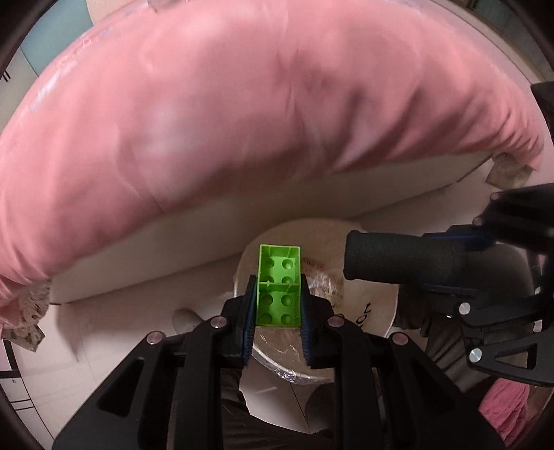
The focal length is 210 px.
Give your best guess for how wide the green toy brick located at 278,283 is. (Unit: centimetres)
2.2 centimetres.

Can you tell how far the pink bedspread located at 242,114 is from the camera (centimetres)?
7.3 centimetres.

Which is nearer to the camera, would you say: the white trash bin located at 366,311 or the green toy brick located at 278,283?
The green toy brick.

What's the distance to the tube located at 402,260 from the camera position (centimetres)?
11.3 centimetres.

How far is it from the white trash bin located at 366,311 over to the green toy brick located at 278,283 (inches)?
12.8 inches.

